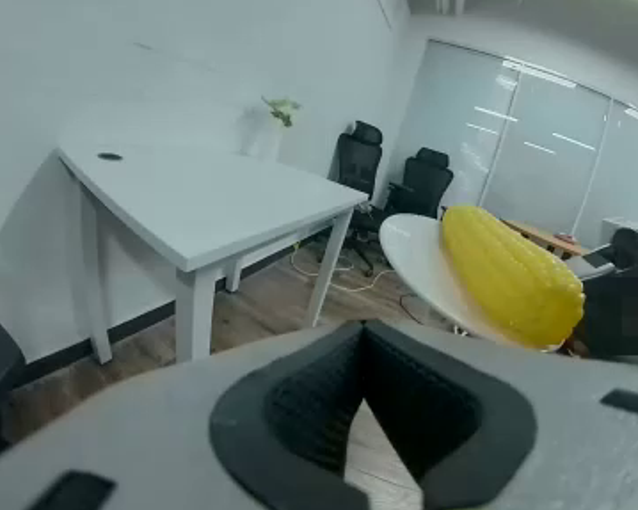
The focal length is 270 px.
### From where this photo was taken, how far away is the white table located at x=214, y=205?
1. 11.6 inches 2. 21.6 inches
2

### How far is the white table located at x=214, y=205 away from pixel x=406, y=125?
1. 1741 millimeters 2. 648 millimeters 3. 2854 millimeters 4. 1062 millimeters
3

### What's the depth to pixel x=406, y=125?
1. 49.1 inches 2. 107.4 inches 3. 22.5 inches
2

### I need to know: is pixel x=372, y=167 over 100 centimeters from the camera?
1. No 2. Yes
2

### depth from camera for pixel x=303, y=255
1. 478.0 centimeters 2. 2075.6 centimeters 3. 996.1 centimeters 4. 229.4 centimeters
4

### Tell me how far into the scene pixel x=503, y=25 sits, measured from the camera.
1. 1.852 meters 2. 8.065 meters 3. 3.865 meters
1

